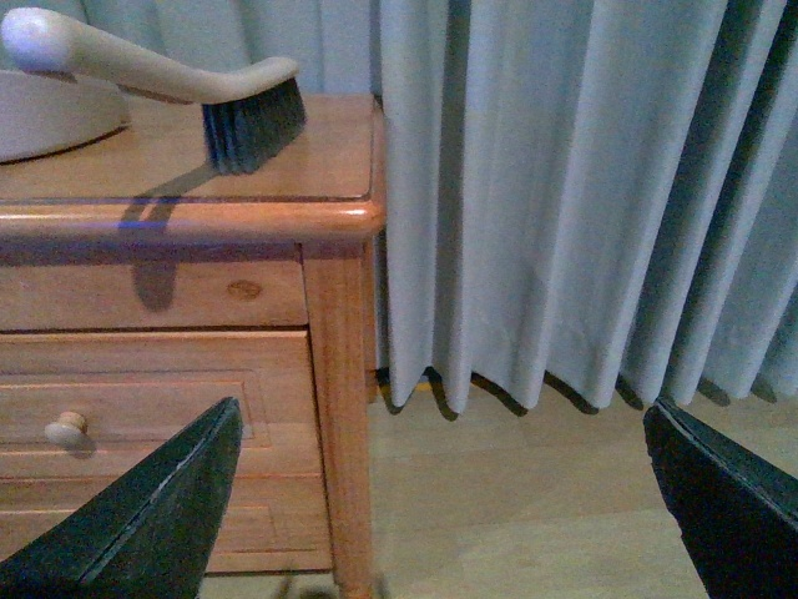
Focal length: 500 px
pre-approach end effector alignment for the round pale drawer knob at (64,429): 27 centimetres left, then 20 centimetres down
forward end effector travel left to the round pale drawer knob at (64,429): 20 centimetres
